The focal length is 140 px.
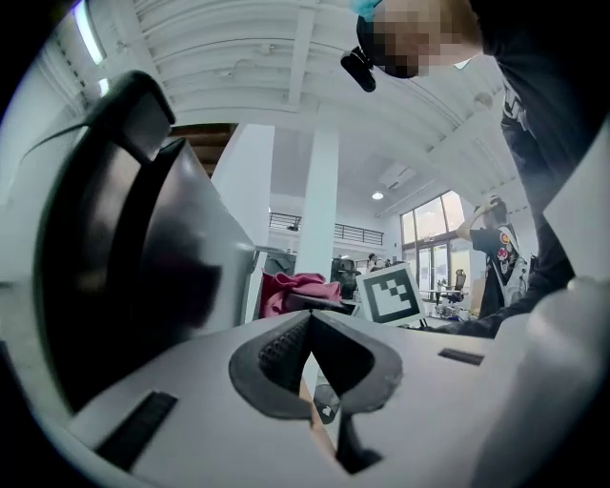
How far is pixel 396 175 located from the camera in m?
4.788

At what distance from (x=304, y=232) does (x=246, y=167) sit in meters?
1.433

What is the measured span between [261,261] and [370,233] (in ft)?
21.129

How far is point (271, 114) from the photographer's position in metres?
1.209

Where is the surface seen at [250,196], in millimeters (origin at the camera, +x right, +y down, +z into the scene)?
(-925, -704, 2143)

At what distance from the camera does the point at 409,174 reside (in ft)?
14.829

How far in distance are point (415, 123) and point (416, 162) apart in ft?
1.685

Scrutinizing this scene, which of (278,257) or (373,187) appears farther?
(373,187)

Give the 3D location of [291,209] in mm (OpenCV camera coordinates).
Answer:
(-829, -1525, 6752)

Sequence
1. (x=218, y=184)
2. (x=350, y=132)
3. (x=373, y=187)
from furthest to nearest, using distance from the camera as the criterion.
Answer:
(x=373, y=187) > (x=350, y=132) > (x=218, y=184)

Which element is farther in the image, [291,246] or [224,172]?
[291,246]

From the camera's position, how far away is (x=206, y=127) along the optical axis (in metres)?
1.415

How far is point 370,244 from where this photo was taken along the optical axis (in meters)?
6.597

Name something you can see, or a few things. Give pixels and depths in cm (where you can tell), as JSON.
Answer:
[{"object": "cloth", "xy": [296, 287], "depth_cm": 22.6}, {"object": "fridge", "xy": [125, 258]}]

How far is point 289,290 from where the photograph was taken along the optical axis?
0.732 feet

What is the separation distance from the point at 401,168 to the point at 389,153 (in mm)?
4024

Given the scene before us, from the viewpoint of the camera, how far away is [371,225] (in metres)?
6.665

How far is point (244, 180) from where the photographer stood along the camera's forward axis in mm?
1741
